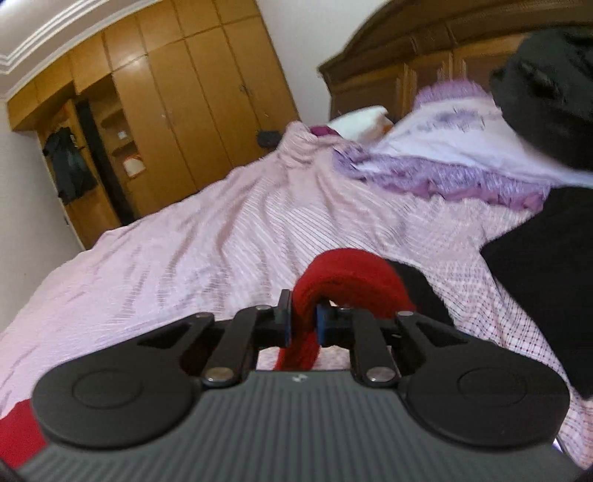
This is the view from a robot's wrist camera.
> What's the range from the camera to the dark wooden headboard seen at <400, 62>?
about 0.914 meters
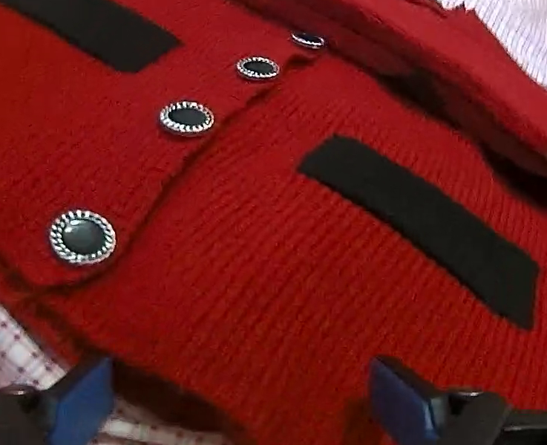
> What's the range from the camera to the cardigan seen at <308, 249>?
about 0.186 meters
